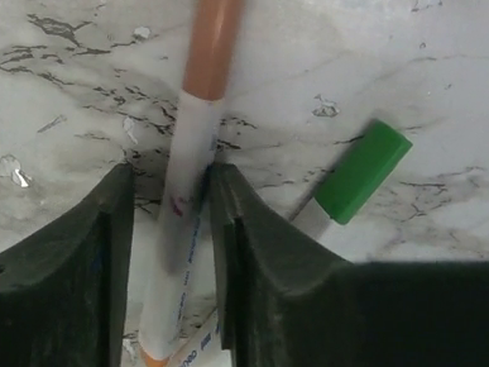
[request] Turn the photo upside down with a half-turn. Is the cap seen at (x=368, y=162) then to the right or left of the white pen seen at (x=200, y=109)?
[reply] left
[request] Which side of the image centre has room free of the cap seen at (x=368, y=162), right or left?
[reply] left
